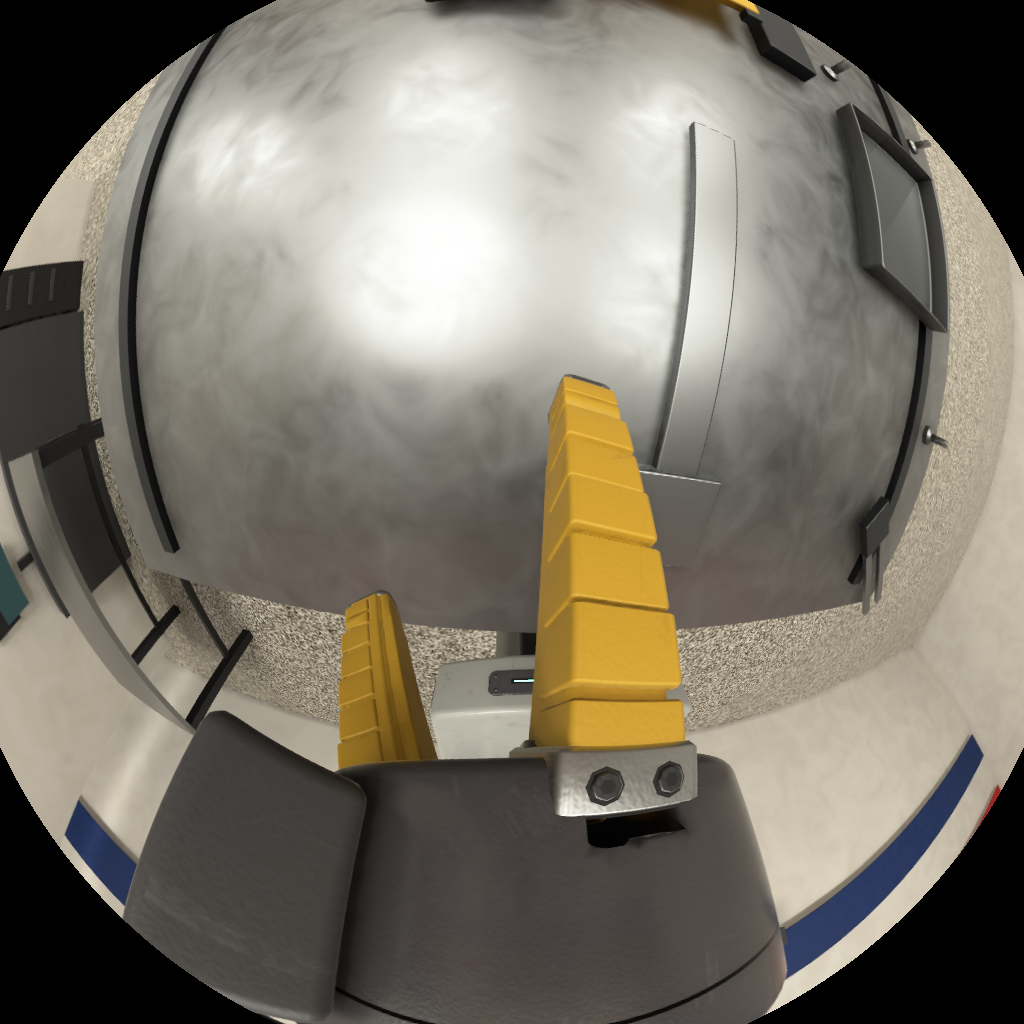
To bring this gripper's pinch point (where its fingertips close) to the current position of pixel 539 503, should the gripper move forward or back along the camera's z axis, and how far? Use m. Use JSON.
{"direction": "forward", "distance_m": 0.099}

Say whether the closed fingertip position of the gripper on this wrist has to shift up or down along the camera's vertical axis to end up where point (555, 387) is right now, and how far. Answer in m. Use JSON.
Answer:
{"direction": "up", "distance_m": 0.102}

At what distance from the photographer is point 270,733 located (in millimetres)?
1788

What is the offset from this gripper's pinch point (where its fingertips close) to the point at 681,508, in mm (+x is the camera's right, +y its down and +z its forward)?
(117, -27, 82)

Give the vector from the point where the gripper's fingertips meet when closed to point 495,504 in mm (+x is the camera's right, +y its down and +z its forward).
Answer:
(-16, -30, 99)

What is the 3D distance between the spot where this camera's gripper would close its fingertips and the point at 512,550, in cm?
11.7

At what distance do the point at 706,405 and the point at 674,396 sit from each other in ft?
0.085

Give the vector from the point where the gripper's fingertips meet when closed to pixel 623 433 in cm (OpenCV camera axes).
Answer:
(2.3, -4.3, -6.2)

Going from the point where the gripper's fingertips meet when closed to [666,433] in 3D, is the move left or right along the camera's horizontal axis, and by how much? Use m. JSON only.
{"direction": "right", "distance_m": 0.098}

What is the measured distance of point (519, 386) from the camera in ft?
0.659

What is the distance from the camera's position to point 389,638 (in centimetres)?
11.2

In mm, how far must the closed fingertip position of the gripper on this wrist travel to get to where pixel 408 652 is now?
57

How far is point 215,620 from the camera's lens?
5.113ft

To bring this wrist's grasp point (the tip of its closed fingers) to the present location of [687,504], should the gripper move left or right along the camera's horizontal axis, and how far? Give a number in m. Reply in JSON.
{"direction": "right", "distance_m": 0.121}

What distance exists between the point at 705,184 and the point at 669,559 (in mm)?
279

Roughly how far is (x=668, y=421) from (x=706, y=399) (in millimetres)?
32

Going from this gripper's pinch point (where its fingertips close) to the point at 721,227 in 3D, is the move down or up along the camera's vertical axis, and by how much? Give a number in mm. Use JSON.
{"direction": "up", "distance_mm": 210}

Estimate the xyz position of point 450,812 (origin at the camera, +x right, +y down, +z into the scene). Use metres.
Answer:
(-0.007, 0.033, 0.027)

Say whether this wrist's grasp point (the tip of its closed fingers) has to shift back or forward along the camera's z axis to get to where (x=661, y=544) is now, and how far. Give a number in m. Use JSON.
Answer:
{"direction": "forward", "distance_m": 0.096}

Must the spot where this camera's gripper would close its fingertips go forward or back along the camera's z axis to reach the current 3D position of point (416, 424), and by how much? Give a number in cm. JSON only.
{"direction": "forward", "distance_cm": 7.2}
